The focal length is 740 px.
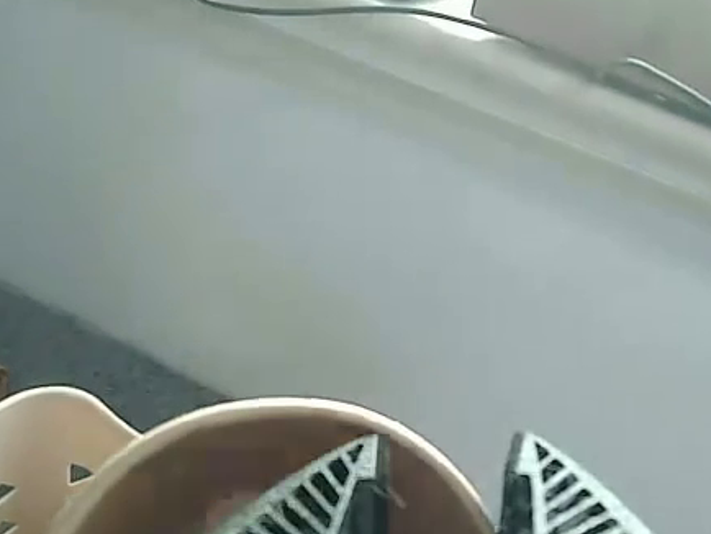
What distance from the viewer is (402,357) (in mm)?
444

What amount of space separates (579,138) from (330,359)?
0.215m

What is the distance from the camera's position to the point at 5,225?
55.6cm

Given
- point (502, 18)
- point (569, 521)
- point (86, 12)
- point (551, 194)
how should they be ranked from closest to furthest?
1. point (569, 521)
2. point (502, 18)
3. point (551, 194)
4. point (86, 12)

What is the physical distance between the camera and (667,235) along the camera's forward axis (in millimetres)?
352

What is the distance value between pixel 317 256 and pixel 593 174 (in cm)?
17.2

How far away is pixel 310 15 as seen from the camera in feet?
1.216

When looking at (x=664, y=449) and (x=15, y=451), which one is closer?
(x=15, y=451)

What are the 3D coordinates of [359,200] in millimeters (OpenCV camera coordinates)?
(3, -38, 424)

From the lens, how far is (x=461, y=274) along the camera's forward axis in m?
0.409

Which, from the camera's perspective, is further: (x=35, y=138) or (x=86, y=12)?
(x=35, y=138)

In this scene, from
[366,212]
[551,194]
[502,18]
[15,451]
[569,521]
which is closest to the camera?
[569,521]

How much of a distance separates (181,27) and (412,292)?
0.198m

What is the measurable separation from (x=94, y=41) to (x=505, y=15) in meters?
0.261

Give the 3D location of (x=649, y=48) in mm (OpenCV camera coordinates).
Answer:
(125, -93, 310)

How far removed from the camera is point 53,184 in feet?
1.720

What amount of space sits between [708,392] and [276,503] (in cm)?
32.6

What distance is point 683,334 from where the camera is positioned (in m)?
0.362

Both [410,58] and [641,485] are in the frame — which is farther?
[641,485]

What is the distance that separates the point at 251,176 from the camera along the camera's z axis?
452 mm

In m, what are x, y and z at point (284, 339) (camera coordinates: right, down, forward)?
(-0.046, 0.047, 0.479)

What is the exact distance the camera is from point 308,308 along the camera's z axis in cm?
46.3

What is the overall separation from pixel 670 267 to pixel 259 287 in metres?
0.248
